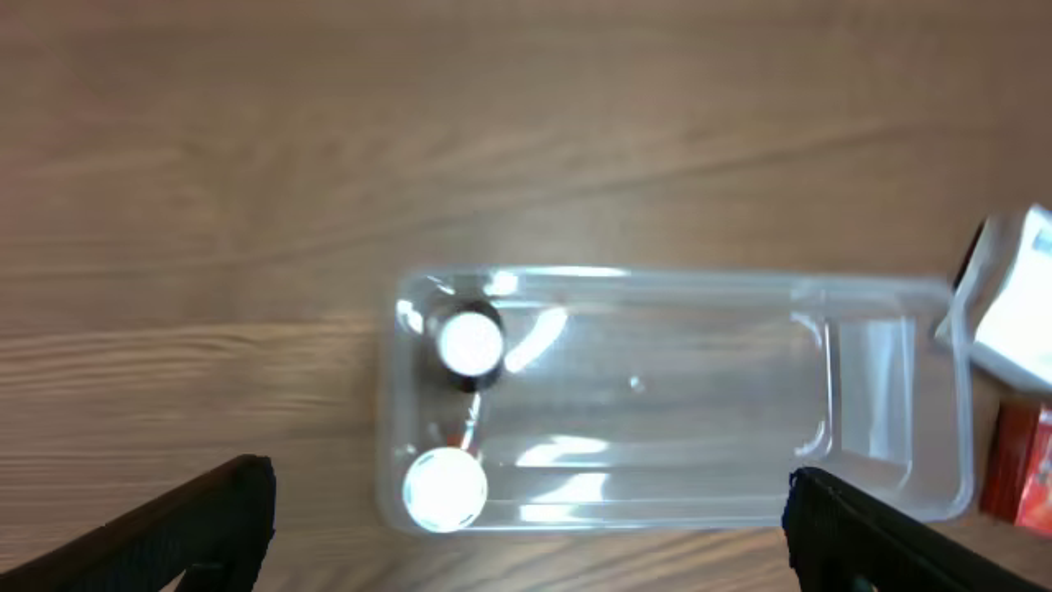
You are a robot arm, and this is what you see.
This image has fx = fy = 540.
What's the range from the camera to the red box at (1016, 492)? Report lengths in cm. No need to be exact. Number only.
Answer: 38
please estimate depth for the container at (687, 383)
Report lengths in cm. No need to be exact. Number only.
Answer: 38
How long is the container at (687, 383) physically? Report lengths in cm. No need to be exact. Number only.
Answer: 44
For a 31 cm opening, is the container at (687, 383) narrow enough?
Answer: Yes
